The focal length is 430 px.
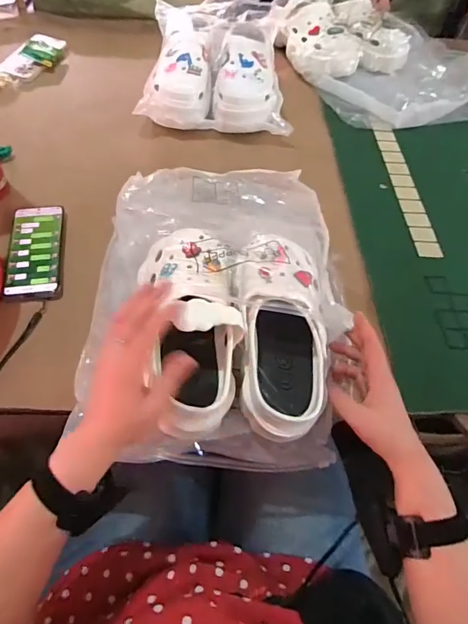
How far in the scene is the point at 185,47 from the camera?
78.3cm

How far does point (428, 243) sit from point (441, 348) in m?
0.182

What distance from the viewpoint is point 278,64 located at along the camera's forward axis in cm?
96.6

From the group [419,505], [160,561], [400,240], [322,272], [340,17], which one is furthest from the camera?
[340,17]

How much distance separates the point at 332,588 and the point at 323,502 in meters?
0.104

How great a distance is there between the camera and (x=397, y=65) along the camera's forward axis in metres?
0.940

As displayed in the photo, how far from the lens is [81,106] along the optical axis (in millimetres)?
799

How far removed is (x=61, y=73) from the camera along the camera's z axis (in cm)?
85.6

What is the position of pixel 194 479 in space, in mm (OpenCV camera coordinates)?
(-55, 227, 611)

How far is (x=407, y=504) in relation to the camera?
0.473 meters

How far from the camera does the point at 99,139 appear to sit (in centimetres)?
76.2

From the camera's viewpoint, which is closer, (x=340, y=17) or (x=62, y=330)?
(x=62, y=330)

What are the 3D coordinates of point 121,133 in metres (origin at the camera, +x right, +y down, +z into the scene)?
(-0.211, -0.336, 0.778)

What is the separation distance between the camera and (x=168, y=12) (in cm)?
87.4

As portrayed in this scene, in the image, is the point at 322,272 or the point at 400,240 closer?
the point at 322,272

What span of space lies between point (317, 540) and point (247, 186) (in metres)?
0.539

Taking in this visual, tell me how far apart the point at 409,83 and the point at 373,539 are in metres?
0.869

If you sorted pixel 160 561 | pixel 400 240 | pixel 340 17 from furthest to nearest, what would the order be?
pixel 340 17 > pixel 400 240 > pixel 160 561

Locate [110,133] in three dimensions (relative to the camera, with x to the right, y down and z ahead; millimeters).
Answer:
(-231, -335, 775)

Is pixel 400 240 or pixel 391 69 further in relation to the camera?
pixel 391 69

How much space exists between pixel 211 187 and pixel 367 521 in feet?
1.750

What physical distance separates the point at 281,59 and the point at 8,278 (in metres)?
0.786

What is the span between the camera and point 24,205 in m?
0.671
